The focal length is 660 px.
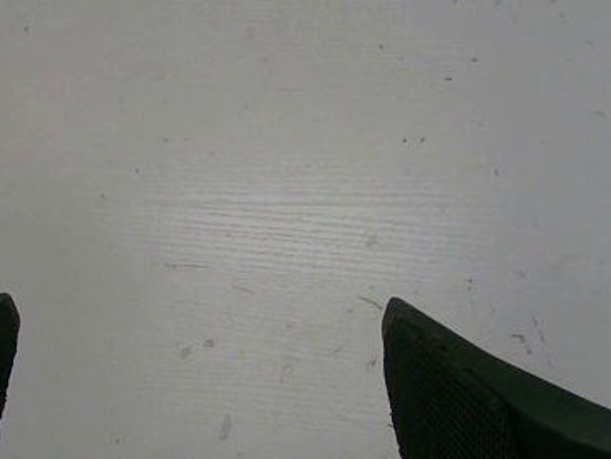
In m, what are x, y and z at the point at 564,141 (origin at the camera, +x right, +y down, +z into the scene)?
(0.160, -0.055, 0.430)

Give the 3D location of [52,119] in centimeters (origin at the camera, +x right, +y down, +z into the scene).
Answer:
(-18.8, -8.2, 47.1)

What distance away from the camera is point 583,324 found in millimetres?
392

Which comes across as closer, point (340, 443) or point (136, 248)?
point (340, 443)

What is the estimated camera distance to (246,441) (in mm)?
384

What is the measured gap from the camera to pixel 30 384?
0.406m

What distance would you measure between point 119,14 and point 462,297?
330mm

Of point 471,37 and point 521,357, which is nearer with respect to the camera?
point 521,357

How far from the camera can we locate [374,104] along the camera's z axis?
1.479 feet

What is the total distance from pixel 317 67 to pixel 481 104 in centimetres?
11.2

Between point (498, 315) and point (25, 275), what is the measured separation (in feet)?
1.003

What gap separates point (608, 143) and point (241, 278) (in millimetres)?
242

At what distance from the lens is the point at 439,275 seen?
1.339 feet

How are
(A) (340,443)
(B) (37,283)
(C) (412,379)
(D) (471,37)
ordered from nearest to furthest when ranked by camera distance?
(C) (412,379) < (A) (340,443) < (B) (37,283) < (D) (471,37)

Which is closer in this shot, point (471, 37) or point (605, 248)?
point (605, 248)

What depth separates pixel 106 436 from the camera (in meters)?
0.391

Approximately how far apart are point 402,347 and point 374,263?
280mm

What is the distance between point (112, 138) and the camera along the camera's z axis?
461 mm

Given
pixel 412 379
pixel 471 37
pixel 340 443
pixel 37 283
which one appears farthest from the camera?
pixel 471 37

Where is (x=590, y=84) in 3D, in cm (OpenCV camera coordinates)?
(18.0, -9.2, 44.2)

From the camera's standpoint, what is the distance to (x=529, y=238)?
411 millimetres

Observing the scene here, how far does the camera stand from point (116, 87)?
1.562 feet
